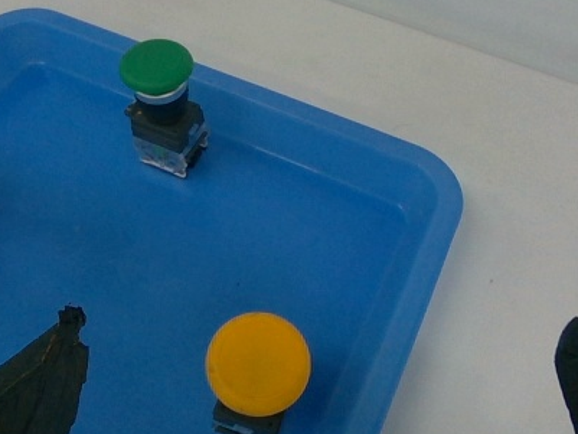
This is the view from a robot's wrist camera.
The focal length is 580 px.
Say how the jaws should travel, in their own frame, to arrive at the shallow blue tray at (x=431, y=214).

Right by 7.4 centimeters, then down by 8.0 centimeters, then forward by 18.0 centimeters.

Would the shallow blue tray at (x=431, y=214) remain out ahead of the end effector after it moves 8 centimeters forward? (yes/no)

Yes.

